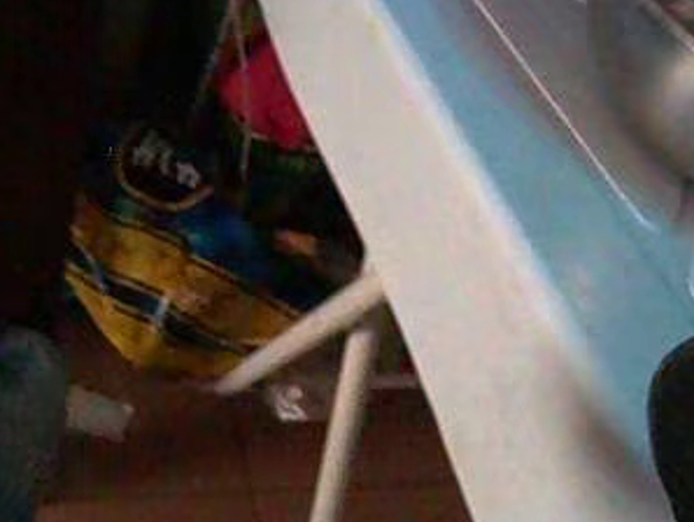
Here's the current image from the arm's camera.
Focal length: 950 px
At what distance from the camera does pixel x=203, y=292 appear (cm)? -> 85.0cm
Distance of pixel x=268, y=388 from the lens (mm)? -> 848mm
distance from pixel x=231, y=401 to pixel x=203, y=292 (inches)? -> 7.8in
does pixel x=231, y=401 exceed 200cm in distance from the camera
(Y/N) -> N
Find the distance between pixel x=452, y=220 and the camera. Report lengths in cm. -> 20.5cm
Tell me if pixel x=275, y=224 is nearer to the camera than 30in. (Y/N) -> N
